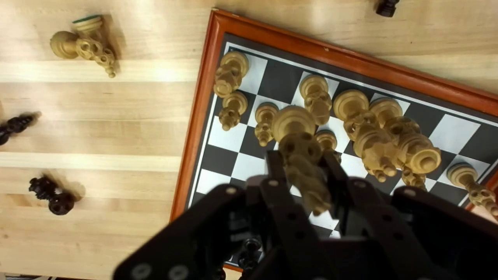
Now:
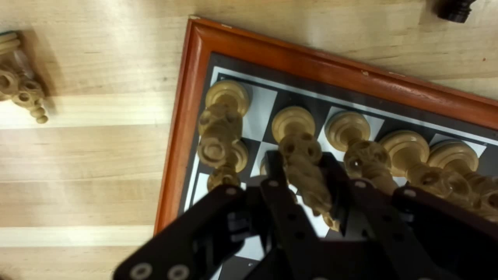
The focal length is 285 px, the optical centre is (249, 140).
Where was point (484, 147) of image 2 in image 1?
[408, 103]
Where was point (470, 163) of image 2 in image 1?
[395, 112]
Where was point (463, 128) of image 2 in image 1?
[394, 89]
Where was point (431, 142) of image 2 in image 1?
[372, 99]
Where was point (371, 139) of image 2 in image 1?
[330, 95]
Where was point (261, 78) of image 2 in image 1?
[257, 51]
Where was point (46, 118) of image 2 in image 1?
[114, 74]
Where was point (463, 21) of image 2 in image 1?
[390, 16]
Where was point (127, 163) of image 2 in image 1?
[165, 109]
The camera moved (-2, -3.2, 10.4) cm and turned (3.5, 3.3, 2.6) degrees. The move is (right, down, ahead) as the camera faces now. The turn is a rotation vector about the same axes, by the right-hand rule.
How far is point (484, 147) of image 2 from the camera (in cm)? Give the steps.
Match in image 1: (408, 103)
Lens distortion: small
Corrected for the turn = (408, 103) rotated by (-3.5, -3.3, -2.6) degrees = (385, 115)
Disparity in x = 385 - 484 = -99 px
Pixels from centre = 385 - 249 = 136 px
Depth = (focal length × move right - pixels from centre × move ahead) / disparity = (285 × (-2) - 136 × 10.4) / (-99) = (-570 - 1414.4) / (-99) = -1984.4 / (-99) = 20.0 cm
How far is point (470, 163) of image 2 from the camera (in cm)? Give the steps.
Match in image 1: (395, 112)
Lens distortion: small
Corrected for the turn = (395, 112) rotated by (-3.5, -3.3, -2.6) degrees = (373, 124)
Disparity in x = 373 - 470 = -97 px
Pixels from centre = 373 - 249 = 124 px
Depth = (focal length × move right - pixels from centre × move ahead) / disparity = (285 × (-2) - 124 × 10.4) / (-97) = (-570 - 1289.6) / (-97) = -1859.6 / (-97) = 19.2 cm
